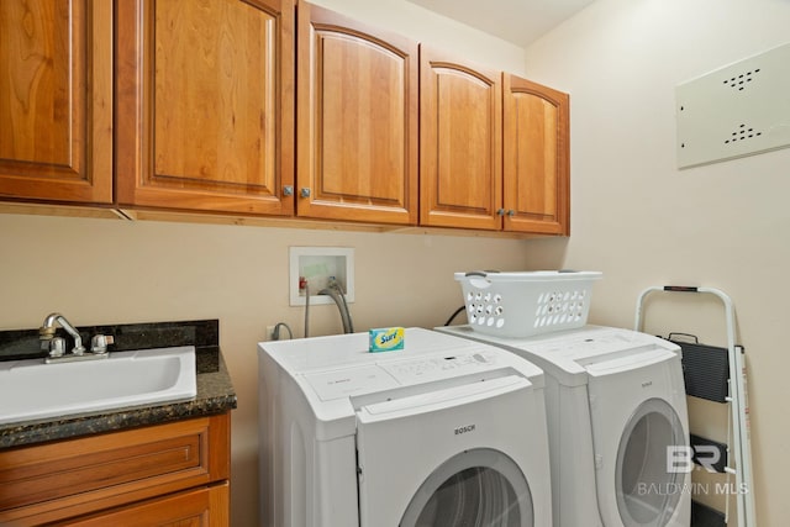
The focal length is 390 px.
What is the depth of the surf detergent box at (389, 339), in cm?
134.5
